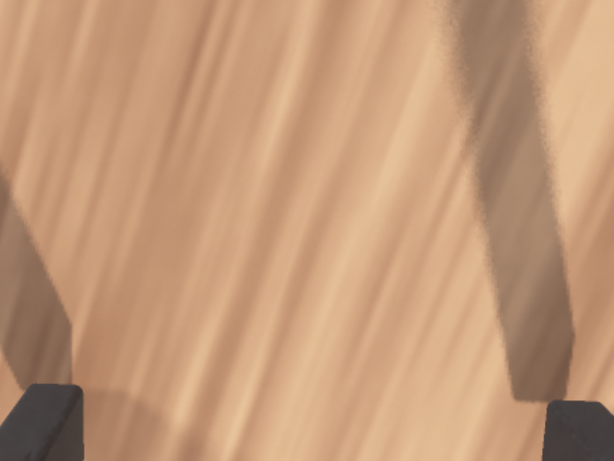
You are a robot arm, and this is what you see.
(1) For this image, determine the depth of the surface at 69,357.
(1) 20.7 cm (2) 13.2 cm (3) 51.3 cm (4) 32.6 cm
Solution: (2)
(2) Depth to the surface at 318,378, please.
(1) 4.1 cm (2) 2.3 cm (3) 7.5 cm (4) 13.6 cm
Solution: (4)
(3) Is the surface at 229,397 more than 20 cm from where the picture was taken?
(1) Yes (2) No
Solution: (2)
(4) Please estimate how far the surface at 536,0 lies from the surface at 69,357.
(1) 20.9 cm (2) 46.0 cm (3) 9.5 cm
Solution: (3)
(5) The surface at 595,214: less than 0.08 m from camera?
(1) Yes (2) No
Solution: (2)
